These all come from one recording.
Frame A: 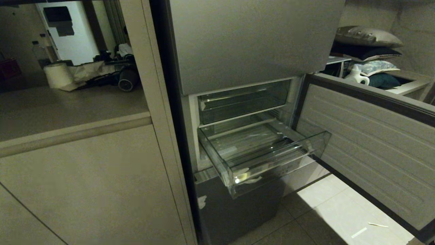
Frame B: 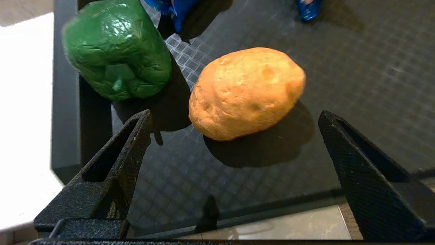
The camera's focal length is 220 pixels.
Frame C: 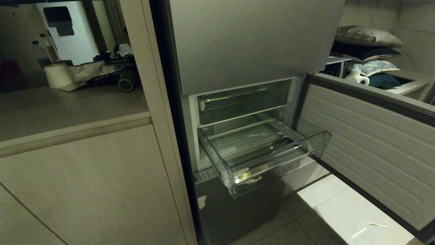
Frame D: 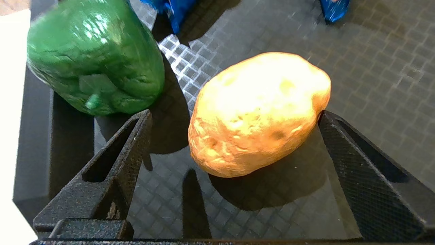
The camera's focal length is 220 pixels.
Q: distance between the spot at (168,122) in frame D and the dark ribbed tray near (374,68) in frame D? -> 167 mm
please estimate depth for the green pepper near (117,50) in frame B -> 157 mm
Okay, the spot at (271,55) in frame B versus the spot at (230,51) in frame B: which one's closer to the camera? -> The spot at (271,55) in frame B
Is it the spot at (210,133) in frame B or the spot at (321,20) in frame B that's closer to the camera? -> The spot at (210,133) in frame B
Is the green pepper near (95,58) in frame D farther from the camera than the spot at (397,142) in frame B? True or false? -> False
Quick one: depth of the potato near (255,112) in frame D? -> 103 mm
